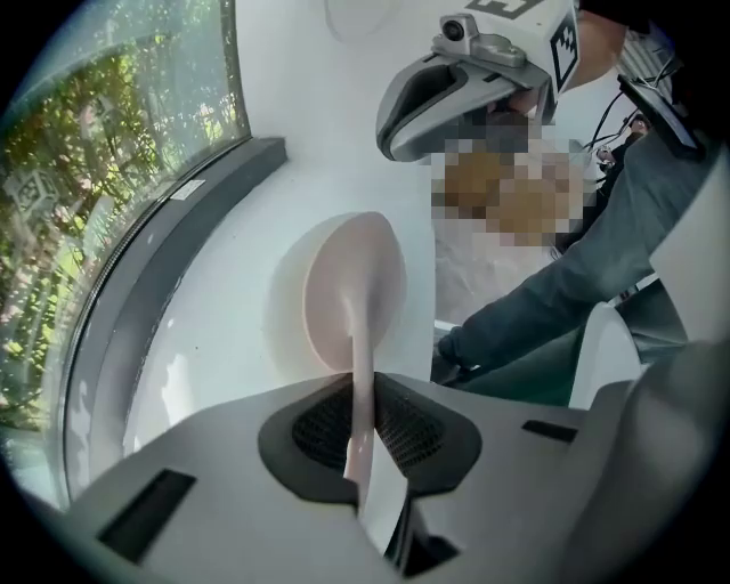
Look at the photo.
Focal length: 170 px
Q: What's the range from the camera to the spot at <507, 264>?
A: about 86.1 centimeters
Q: In this picture, how far from the camera is the smooth white ledge at pixel <217, 331>?
A: about 12.8 centimeters
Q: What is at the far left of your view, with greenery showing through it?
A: a window
Q: How far into the scene is the spot at <412, 391>, counting from the camera?
A: about 7.8 centimeters
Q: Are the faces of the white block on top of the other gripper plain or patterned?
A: Patterned
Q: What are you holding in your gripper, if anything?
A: You are holding a pale pink spoon-shaped utensil.
Q: Which of these is closer to the viewer: the spot at <424, 256> or the spot at <306, 408>?
A: the spot at <306, 408>
